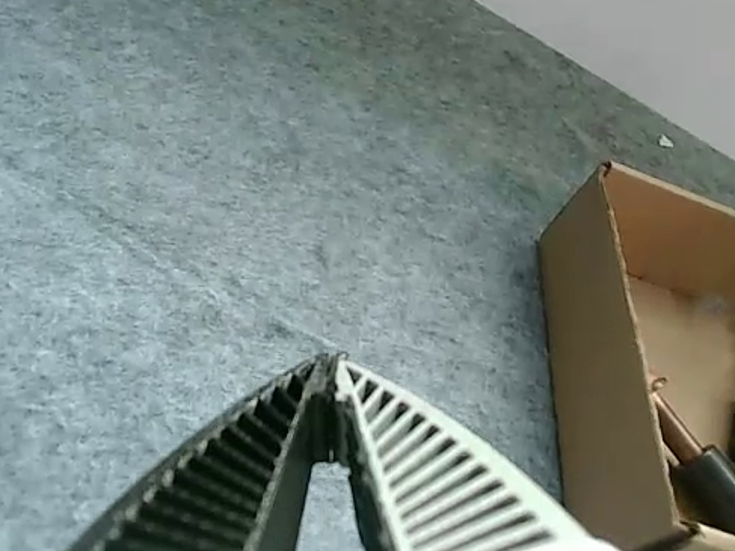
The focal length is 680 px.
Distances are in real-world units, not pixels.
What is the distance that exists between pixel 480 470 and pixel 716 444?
0.22 m

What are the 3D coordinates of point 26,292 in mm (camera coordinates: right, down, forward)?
(-103, 5, 207)

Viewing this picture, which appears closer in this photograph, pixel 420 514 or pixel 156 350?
pixel 420 514

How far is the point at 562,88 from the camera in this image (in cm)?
40.7

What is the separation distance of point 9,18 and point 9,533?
0.20 meters

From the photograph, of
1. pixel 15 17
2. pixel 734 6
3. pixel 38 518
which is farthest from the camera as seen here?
pixel 734 6

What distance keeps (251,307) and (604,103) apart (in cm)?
28.3

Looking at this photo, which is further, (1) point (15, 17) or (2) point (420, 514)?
(1) point (15, 17)

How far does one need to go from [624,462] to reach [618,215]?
119 millimetres

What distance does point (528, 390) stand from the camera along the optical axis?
255 millimetres

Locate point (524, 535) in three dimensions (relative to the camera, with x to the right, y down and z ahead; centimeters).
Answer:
(2.0, 3.3, 8.6)

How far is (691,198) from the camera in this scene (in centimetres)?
27.8

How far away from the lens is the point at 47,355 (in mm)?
198

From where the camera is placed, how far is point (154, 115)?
271 millimetres

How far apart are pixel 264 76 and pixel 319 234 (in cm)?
9.3

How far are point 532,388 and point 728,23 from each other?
0.889 ft

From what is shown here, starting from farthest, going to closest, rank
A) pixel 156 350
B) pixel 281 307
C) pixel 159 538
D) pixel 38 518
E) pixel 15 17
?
pixel 15 17 → pixel 281 307 → pixel 156 350 → pixel 38 518 → pixel 159 538

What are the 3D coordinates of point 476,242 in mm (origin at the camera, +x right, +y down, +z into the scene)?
(47, -14, 295)

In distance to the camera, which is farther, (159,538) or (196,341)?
(196,341)

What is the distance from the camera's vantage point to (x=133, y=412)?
0.20 m

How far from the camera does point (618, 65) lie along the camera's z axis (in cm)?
42.7

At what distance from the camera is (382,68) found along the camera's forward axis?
350 millimetres

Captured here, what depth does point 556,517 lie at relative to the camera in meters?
0.09
